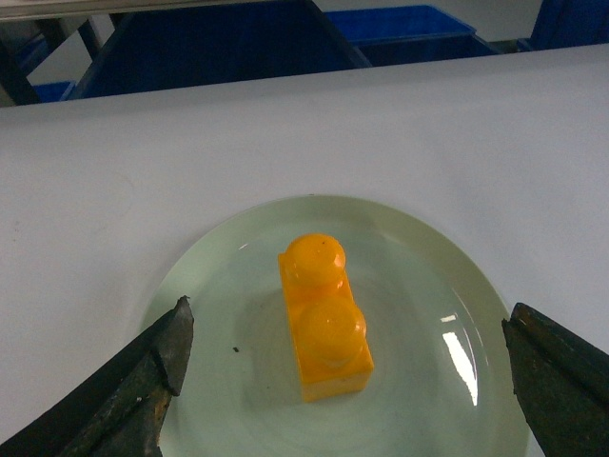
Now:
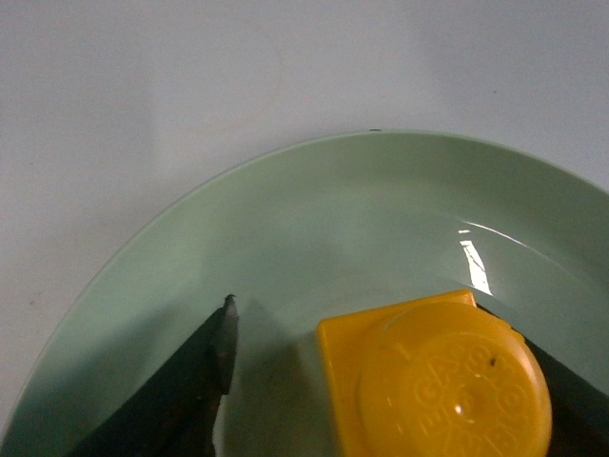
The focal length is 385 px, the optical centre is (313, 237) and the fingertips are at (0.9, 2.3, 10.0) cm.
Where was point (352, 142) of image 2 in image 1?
[303, 200]
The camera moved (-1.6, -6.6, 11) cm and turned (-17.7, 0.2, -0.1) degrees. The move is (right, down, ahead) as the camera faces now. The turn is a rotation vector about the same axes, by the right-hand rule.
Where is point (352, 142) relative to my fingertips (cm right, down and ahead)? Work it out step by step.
Match in image 1: (303, 200)
Lens distortion: small
Without the rotation = (303, 200) rotated by (17.7, -0.2, 0.1) degrees = (301, 72)
Disparity in y = 72 - 142 = -70 px
Pixels from centre = 72 - 237 = -165 px
Depth = (focal length * move down - pixels from centre * move ahead) / disparity = (385 * (-6.6) - (-165) * 11) / (-70) = (-2541 - (-1815)) / (-70) = -726 / (-70) = 10.4 cm
Right of the camera = (x - centre x) * depth / focal length = (352 - 313) * 10.4 / 385 = 1.1 cm
Down from the camera = (y - centre y) * depth / focal length = (142 - 237) * 10.4 / 385 = -2.6 cm
From the fingertips = (right, down, depth) - fingertips = (1.1, -2.6, 10.4) - (0.9, 2.3, 10.0) = (0.2, -4.9, 0.4) cm
Between the fingers? no
